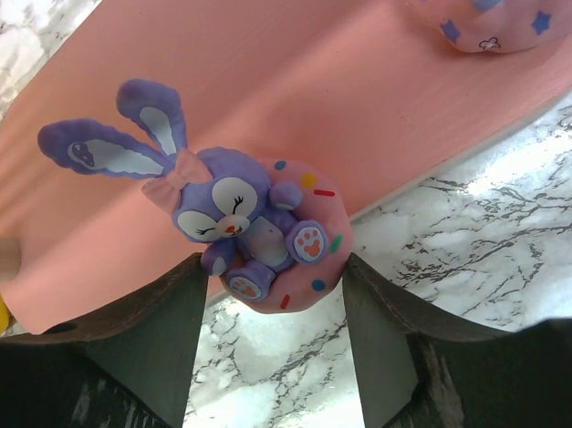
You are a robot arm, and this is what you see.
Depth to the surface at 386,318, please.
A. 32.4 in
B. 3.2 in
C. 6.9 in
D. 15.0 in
B. 3.2 in
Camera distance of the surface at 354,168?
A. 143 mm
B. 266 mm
A. 143 mm
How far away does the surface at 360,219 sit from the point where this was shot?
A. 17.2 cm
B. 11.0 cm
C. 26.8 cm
A. 17.2 cm
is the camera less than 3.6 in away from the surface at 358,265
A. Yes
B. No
B. No
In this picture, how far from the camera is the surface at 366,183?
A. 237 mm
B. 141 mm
B. 141 mm
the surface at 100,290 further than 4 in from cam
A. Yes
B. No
A. Yes
